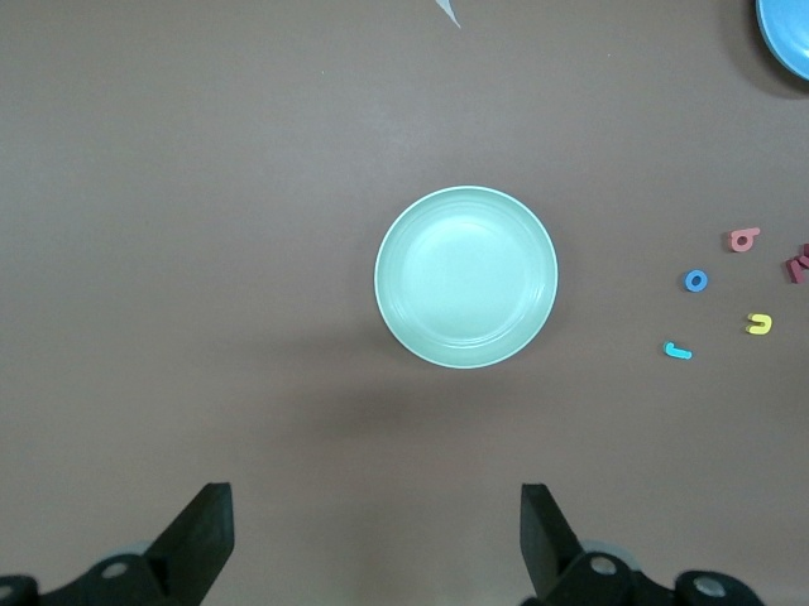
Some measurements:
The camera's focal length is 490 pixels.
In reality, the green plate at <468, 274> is 0.195 m wide.
